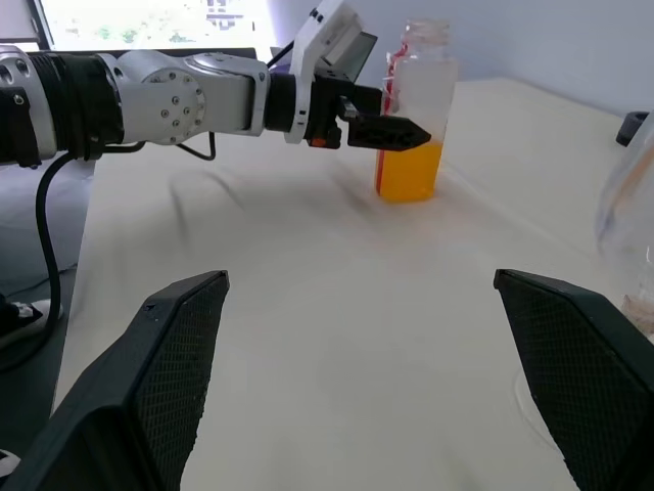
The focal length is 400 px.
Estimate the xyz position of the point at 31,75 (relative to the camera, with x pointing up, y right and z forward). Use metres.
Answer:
(0.104, -0.179, 0.246)

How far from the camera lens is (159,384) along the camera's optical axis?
0.06 meters

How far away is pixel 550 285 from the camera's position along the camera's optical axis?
3.17 inches

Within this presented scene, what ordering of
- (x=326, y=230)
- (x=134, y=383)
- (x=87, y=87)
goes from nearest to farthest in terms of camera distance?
(x=134, y=383)
(x=87, y=87)
(x=326, y=230)

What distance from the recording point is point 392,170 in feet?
1.25

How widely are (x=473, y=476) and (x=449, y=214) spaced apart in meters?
0.25

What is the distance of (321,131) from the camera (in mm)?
353

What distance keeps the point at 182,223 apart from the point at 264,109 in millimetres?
126

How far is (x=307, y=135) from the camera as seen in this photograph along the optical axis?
1.157 feet

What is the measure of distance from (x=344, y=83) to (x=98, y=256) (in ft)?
0.80

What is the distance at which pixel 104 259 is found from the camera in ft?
1.04

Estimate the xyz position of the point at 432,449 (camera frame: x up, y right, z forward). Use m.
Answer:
(-0.103, 0.056, 0.199)

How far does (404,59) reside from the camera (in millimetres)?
330

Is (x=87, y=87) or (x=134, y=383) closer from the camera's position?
(x=134, y=383)

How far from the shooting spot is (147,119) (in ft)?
0.94

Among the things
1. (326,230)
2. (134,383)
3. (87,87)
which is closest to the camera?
(134,383)

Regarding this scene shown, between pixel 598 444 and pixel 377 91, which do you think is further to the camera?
pixel 377 91

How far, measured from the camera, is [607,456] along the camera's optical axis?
0.07m

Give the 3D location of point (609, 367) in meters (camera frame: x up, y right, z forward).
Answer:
(-0.020, 0.046, 0.064)

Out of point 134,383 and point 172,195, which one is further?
point 172,195

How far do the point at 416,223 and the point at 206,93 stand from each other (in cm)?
21.0

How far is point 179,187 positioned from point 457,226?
11.07 inches

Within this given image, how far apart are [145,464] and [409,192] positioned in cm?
36.7
